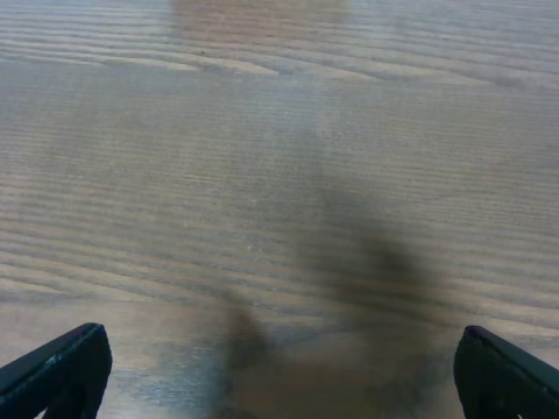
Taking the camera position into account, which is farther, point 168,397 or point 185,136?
point 185,136

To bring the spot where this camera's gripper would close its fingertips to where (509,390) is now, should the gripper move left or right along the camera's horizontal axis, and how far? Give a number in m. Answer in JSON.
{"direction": "right", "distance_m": 0.046}

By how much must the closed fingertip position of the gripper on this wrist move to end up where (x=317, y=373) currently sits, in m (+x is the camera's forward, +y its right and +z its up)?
(0.079, 0.019, -0.042)

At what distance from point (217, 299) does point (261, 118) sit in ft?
0.424

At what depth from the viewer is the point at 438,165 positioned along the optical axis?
0.236 metres

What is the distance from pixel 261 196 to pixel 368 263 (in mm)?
73

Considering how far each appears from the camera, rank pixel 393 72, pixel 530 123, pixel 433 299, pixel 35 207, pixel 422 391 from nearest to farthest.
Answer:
pixel 422 391, pixel 433 299, pixel 35 207, pixel 530 123, pixel 393 72

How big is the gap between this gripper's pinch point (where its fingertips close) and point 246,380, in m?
0.091

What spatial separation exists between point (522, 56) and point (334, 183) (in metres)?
0.196

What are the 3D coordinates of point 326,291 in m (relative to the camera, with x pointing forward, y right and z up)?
(0.195, 0.024, -0.042)

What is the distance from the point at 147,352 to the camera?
18.1cm

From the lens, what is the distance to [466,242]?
8.21 inches

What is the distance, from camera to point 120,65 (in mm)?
292

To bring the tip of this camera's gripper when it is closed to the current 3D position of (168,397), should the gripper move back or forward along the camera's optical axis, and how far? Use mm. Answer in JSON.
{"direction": "forward", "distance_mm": 75}

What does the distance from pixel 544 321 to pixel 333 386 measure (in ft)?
0.362

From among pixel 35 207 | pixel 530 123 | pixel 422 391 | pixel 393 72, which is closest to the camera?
pixel 422 391

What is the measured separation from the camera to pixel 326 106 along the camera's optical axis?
0.265 meters

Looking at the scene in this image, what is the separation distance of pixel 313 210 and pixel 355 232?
0.027 meters

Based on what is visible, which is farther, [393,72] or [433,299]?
[393,72]

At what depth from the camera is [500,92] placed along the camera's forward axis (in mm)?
270

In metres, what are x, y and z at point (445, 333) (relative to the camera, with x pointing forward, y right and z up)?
(0.183, 0.081, -0.060)

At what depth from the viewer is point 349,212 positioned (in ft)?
0.722

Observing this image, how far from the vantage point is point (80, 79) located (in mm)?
284

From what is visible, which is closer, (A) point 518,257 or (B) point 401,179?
(A) point 518,257

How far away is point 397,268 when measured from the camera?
20.1 centimetres

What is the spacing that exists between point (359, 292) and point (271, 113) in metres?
0.137

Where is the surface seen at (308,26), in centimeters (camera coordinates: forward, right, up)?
(31.4, 2.4, 15.3)
